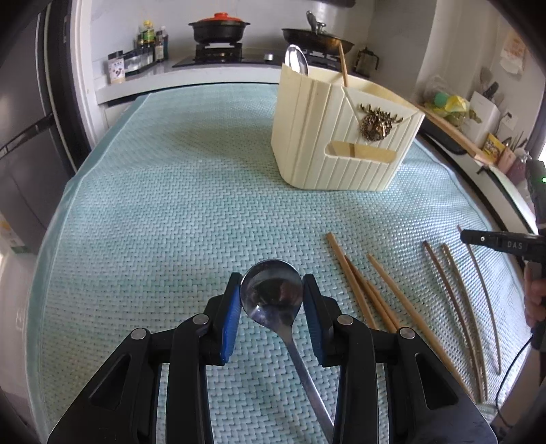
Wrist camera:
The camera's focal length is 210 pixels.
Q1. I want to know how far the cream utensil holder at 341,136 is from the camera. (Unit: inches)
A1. 7.4 in.

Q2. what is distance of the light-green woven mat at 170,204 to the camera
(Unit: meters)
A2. 0.207 m.

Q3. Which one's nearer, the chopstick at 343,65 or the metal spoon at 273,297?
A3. The metal spoon.

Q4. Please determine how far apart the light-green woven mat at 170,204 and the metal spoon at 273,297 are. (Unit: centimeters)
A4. 15.8 cm.

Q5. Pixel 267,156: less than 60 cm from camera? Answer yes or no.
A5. Yes.

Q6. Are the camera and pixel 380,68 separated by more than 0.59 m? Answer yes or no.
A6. Yes.

